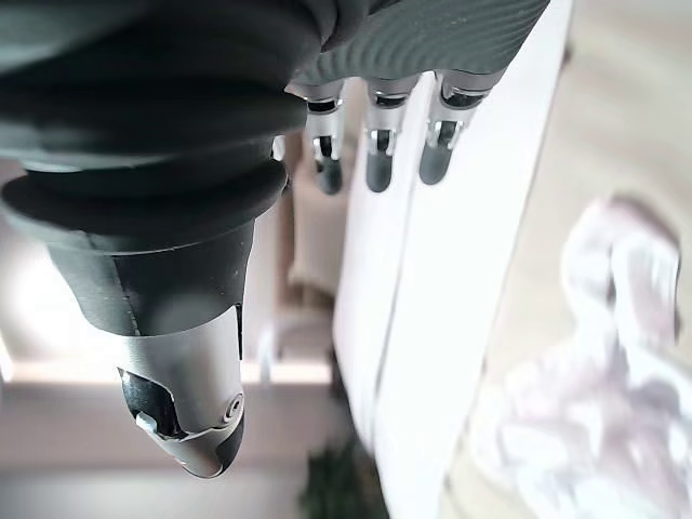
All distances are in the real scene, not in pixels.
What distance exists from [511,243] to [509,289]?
0.204ft

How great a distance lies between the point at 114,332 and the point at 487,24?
0.11 meters

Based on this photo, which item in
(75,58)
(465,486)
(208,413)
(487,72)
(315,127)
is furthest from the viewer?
(465,486)

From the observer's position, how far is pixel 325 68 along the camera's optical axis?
103 mm

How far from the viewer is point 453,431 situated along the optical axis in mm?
601

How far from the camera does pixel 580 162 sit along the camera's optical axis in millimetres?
371

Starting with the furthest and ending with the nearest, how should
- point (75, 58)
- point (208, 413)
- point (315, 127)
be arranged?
point (315, 127) > point (208, 413) > point (75, 58)

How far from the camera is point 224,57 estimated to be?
4.7 centimetres

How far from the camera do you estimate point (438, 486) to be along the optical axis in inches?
25.72

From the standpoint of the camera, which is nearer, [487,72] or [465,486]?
[487,72]

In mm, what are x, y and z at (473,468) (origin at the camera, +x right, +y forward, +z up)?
(227, 544, -305)

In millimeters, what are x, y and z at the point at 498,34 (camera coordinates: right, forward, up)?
(43, 87, 62)

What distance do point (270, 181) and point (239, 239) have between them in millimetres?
12

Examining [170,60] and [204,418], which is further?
[204,418]

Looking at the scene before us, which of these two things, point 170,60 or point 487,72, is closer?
point 170,60

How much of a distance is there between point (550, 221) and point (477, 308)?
0.591 ft

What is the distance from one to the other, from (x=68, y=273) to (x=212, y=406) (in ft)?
0.13

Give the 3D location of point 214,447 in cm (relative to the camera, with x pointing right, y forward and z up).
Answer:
(-2.7, 8.0, -4.0)

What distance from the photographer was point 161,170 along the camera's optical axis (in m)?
0.05

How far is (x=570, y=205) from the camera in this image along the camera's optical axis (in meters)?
0.38

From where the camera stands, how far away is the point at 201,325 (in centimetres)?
6.7

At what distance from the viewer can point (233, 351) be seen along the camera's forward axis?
7.4 cm

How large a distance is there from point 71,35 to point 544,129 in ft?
1.64
